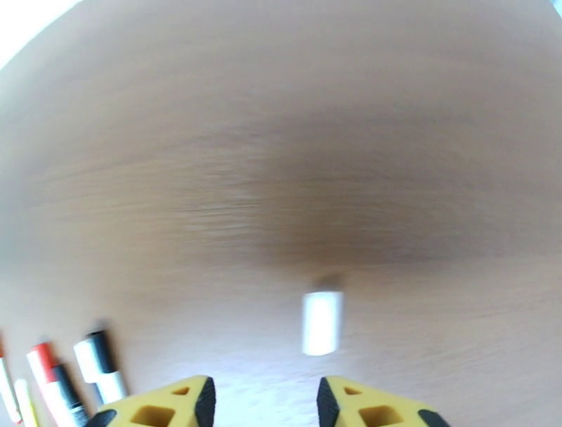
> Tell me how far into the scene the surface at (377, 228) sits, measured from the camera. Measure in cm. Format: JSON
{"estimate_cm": 15.6}
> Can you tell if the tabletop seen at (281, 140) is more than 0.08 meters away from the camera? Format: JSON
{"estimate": true}
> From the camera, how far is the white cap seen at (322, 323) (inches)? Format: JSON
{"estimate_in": 5.8}
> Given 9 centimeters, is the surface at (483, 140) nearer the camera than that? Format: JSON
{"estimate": false}
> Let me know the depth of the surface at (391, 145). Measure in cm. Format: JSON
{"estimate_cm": 15.5}
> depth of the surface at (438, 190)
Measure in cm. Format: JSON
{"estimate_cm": 14.9}
